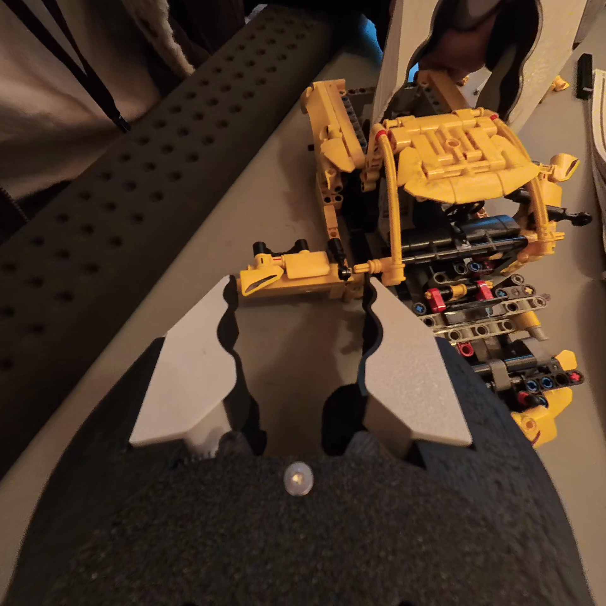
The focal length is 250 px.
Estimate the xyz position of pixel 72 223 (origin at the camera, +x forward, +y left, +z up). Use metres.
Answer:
(0.170, 0.154, 0.053)

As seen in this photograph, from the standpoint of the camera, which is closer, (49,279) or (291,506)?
(291,506)

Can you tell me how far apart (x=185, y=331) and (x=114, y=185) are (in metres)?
0.16

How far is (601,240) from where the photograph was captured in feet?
0.62

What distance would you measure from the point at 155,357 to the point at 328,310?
0.358 ft

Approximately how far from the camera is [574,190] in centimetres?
20.7

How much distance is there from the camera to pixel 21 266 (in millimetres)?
157

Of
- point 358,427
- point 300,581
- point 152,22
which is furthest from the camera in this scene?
point 152,22

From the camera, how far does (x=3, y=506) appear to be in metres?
0.13

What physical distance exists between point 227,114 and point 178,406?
23.9 cm

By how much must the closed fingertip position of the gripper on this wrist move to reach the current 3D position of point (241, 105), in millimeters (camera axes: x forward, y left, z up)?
(66, 52, 154)

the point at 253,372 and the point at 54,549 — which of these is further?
the point at 253,372

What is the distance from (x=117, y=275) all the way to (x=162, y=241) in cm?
3.5

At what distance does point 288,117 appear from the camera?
0.798 ft

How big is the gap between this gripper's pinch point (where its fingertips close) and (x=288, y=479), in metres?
0.11

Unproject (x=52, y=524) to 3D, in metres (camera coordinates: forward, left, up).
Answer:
(0.047, 0.046, -0.041)

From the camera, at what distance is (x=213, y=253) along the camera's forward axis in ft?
0.61

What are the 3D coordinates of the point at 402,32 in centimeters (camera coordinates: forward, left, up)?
(13.4, -5.2, 14.2)

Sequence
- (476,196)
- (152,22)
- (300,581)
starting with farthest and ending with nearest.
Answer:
(152,22)
(476,196)
(300,581)

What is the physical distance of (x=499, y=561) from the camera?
0.04 meters

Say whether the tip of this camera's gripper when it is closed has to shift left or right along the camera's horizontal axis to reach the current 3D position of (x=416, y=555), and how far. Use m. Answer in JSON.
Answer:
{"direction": "right", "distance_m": 0.019}

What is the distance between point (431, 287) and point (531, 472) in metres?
0.09

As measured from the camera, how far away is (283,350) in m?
0.16

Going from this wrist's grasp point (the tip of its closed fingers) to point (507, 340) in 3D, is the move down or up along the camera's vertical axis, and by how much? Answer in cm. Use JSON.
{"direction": "down", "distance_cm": 3.5}

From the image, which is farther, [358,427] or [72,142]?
[72,142]

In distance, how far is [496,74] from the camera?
162 millimetres

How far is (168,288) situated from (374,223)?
14.4 cm
